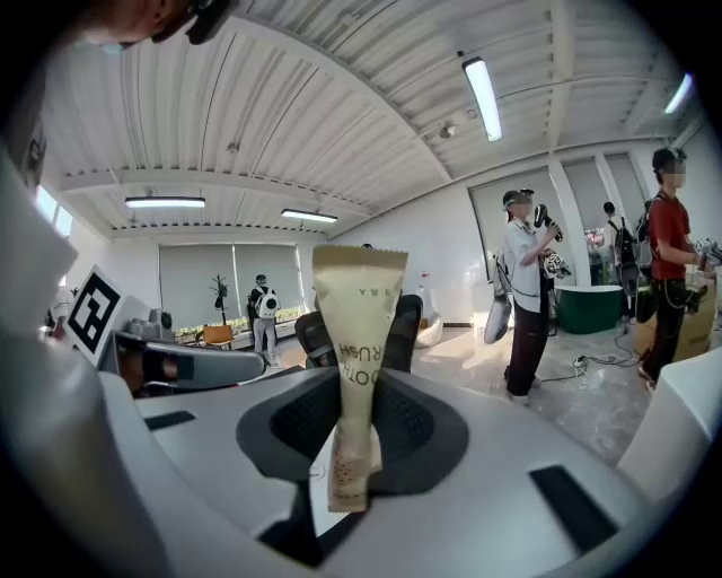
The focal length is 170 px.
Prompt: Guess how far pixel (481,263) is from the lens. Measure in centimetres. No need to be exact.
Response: 261 centimetres.

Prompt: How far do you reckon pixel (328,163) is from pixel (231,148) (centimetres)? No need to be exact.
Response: 129 centimetres.

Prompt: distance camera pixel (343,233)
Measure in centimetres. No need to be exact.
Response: 468 centimetres.

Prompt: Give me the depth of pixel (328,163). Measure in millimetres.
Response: 2122 millimetres.

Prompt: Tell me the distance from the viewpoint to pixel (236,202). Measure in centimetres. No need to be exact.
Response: 248 centimetres.

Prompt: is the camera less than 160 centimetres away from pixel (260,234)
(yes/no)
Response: No.

